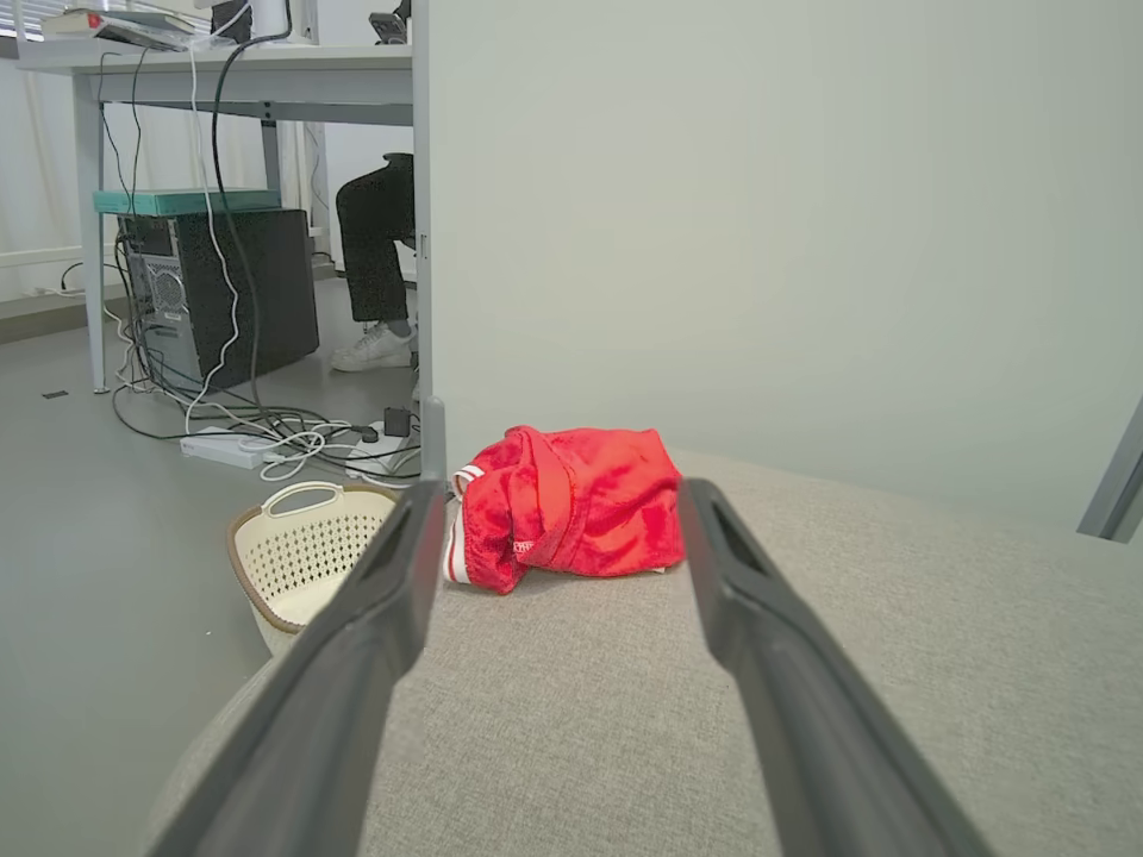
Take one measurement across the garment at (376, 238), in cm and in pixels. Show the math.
True span: about 44.5 cm
Edges: (374, 171), (379, 321)
Span in pixels = sqrt((379 - 374)^2 + (321 - 171)^2) = 150 px
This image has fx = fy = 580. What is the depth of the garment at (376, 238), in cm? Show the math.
Distance from the camera = focal length * true span / span in pixels = 580 * 44.5 / 150 = 172.1 cm
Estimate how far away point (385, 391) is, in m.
1.783
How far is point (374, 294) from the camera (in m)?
1.846
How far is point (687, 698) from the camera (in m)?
0.291
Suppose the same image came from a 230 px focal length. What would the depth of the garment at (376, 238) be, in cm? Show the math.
Distance from the camera = focal length * true span / span in pixels = 230 * 44.5 / 150 = 68.2 cm
